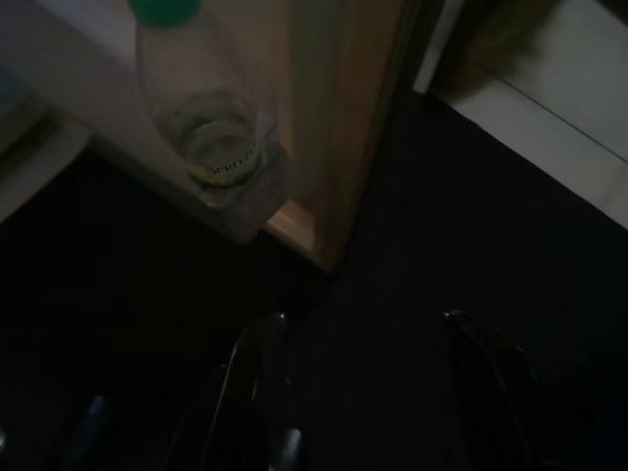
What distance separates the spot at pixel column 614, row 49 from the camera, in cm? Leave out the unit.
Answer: 80.7
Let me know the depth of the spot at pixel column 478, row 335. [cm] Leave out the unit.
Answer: 9.1
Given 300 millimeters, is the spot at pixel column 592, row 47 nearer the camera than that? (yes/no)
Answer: No
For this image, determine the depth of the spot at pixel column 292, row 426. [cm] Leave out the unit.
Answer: 58.3
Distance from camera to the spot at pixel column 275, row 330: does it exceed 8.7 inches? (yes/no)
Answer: No
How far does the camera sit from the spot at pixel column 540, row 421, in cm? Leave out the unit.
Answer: 7.1
